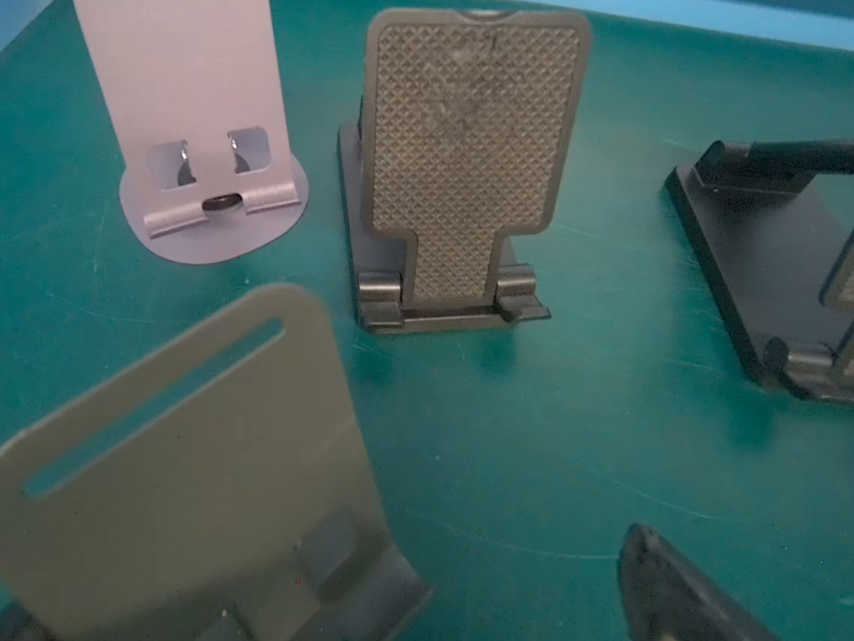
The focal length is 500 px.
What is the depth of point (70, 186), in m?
0.23
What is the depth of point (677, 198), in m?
0.25
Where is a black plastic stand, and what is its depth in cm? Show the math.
Pixel: (470, 141)
Edges: (460, 328), (466, 10)
Span in pixels = √((466 - 460)² + (328 - 10)²) = 318 px
Actual span ≈ 10.4 cm
Depth = focal length · actual span / span in pixels = 500 · 10.4 / 318 = 16.4 cm
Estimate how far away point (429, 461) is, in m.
0.17
